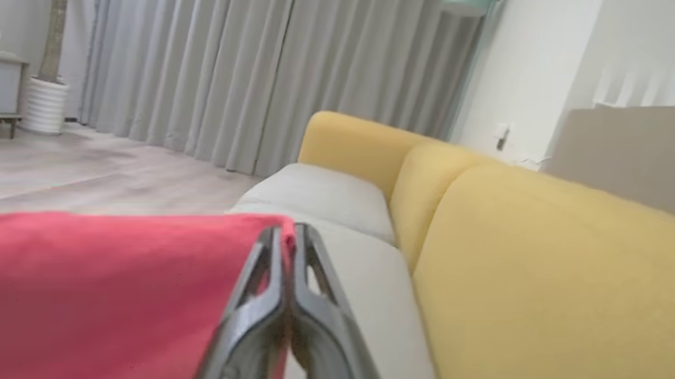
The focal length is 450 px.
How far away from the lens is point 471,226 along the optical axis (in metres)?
0.953

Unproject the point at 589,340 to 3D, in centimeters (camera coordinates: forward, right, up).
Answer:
(44.2, 23.6, -14.3)

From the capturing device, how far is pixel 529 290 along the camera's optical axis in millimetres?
593

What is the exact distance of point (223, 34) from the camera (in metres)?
3.373

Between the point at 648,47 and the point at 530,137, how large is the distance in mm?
420

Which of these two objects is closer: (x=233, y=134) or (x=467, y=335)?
(x=467, y=335)

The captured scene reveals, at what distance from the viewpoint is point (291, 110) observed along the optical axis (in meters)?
3.407

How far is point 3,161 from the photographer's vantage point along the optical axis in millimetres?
2068

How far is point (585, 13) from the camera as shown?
153.1 centimetres

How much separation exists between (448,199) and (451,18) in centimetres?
238.8

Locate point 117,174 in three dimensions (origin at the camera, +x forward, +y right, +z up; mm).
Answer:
(2439, -1267, 90)

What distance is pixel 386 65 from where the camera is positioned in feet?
10.892

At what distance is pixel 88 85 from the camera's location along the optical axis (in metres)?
3.499

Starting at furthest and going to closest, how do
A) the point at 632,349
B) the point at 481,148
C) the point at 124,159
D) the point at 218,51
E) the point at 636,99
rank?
1. the point at 218,51
2. the point at 124,159
3. the point at 481,148
4. the point at 636,99
5. the point at 632,349

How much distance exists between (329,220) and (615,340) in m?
1.013

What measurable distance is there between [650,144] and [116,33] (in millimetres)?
3633

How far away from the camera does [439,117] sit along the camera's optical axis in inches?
131.32

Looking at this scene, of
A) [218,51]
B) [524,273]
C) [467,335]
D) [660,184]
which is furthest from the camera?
[218,51]

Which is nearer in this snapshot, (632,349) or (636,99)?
(632,349)

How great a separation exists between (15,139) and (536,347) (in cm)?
297.8

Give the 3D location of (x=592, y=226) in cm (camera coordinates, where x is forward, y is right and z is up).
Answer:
(58.6, 31.2, -4.7)

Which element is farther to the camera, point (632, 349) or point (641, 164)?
point (641, 164)

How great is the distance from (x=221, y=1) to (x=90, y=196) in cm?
203.4
